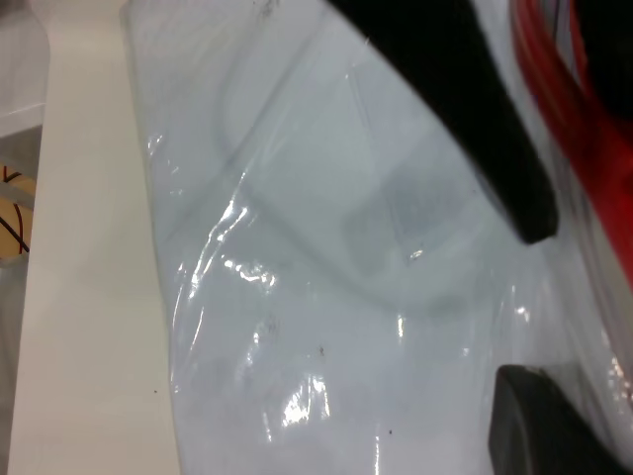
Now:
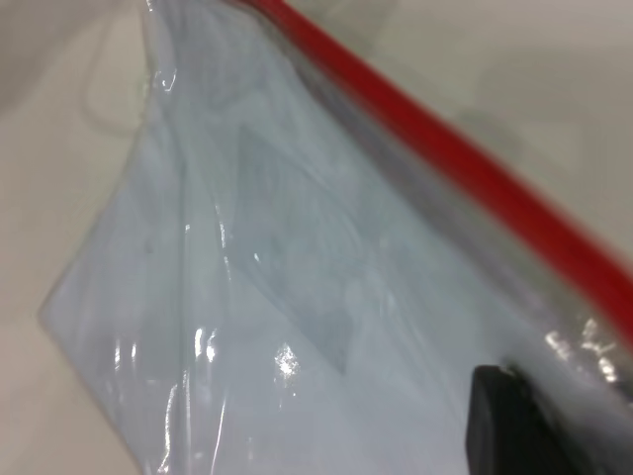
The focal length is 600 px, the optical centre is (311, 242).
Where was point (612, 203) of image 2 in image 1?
out of view
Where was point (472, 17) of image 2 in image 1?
out of view
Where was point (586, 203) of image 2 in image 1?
out of view
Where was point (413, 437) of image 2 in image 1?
out of view
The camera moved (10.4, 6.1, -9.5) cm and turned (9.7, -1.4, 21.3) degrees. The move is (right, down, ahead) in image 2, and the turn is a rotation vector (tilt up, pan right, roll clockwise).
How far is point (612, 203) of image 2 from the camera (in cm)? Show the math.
Same point in image 1: out of view, so can't triangulate
Depth by eye ≈ 20.8 cm
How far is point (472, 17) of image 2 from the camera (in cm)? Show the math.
Same point in image 1: out of view, so can't triangulate
Depth by eye ≈ 25.8 cm
